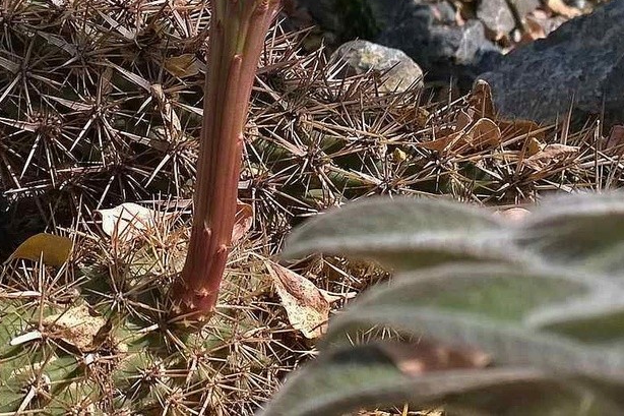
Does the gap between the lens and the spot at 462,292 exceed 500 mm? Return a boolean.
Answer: False
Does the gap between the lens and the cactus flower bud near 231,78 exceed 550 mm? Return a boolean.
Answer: False
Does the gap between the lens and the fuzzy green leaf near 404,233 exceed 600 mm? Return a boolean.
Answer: False
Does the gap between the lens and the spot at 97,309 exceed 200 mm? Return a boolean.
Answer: True
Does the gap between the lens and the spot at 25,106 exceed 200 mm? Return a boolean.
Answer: True
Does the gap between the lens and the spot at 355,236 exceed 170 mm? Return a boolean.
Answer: True
